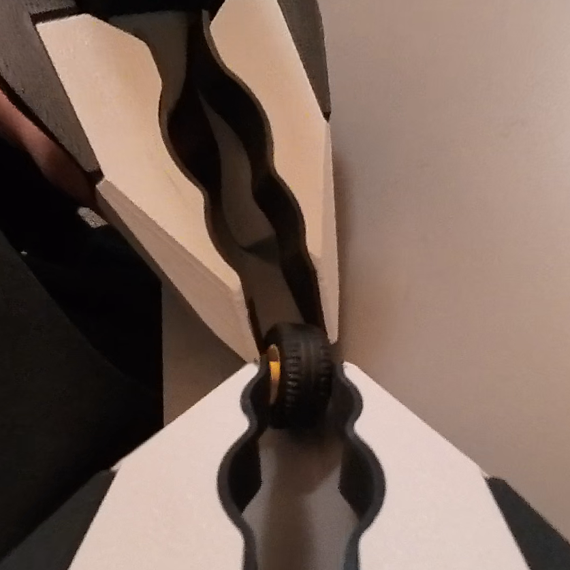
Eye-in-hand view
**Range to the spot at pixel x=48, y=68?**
approx. 15.4 centimetres

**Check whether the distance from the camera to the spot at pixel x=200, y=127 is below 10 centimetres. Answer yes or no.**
no

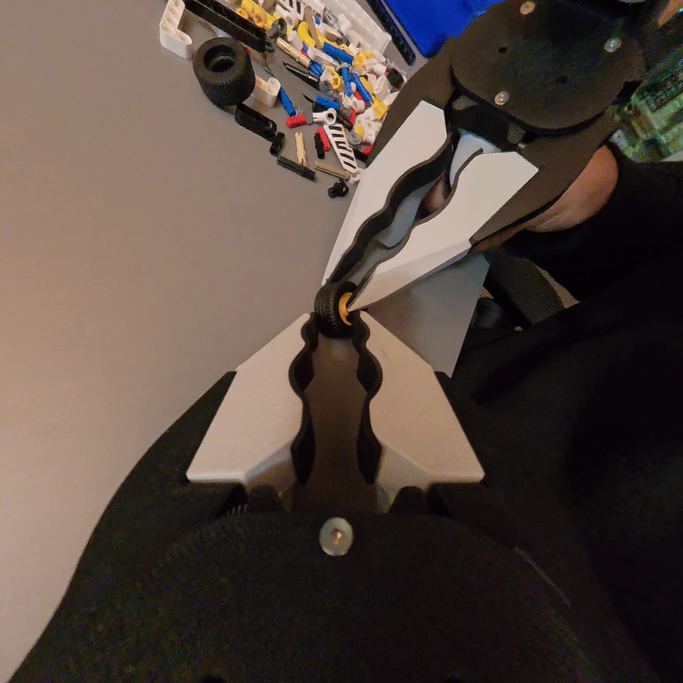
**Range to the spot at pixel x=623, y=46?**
approx. 11.5 centimetres

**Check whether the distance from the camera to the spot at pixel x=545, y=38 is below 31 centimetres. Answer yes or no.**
yes

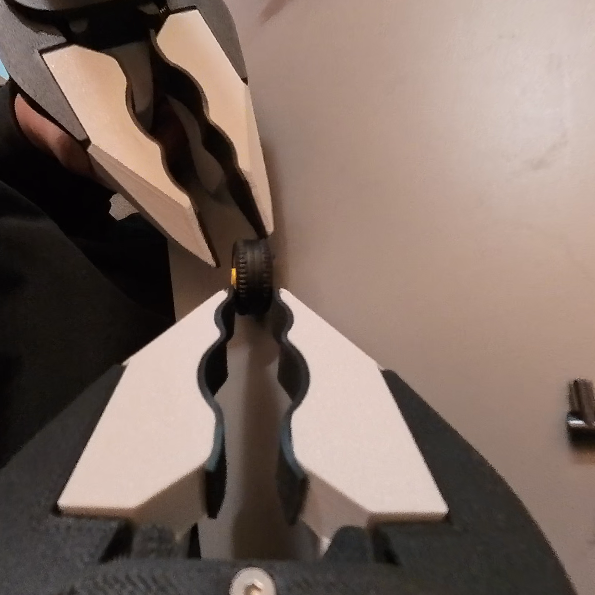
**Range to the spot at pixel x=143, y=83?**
approx. 18.5 centimetres

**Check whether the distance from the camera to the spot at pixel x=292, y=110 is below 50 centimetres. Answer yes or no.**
yes

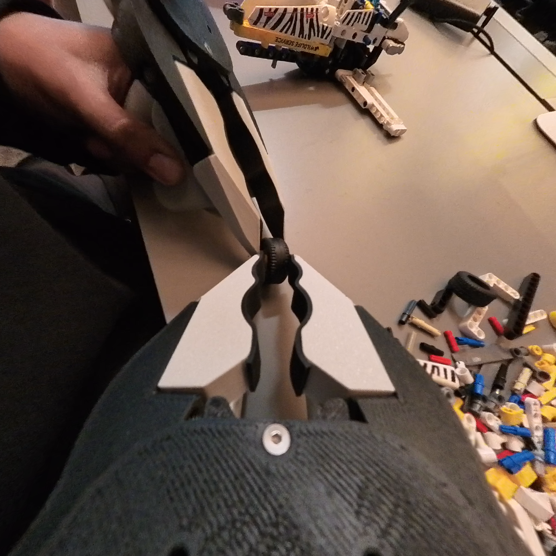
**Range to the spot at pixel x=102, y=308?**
approx. 13.2 centimetres

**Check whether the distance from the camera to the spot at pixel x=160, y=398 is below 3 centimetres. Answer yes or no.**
no

